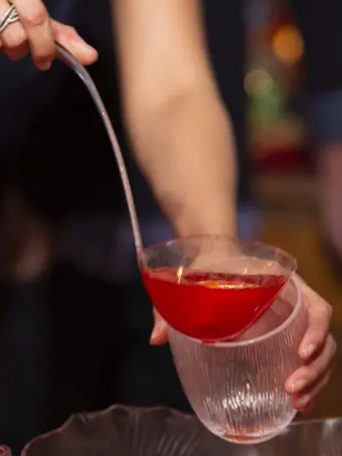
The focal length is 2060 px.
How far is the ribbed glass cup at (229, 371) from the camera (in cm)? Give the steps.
Endpoints: (174, 364), (306, 310)
Real size ≈ 8.3 cm
Size in pixels = √((306 − 174)² + (364 − 310)²) = 143 px
Distance = focal length × real size ÷ size in pixels = 2060 × 8.3 ÷ 143 = 119.6 cm
